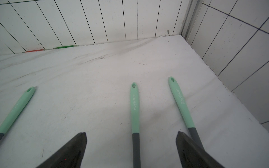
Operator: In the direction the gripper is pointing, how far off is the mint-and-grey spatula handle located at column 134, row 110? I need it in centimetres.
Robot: 8.1 cm or so.
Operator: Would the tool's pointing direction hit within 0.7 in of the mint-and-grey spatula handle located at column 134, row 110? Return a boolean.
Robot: false
